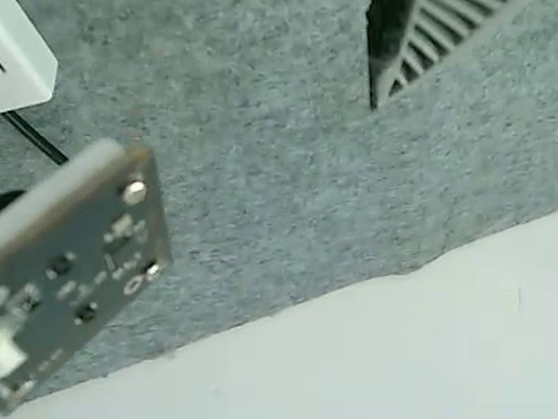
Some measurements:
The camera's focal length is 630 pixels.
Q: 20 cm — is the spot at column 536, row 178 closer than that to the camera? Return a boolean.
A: false
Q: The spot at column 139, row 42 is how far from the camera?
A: 24.2 cm
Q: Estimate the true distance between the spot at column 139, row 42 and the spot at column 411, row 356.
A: 28.4 cm
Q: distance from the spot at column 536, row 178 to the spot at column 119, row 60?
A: 29.1 cm
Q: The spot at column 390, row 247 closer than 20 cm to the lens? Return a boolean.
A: false
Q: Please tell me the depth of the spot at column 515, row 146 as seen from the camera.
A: 38.0 cm
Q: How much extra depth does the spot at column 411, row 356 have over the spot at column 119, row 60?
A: 18.0 cm
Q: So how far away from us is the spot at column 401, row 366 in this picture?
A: 42.3 cm
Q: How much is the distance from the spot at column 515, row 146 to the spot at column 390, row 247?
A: 10.3 cm
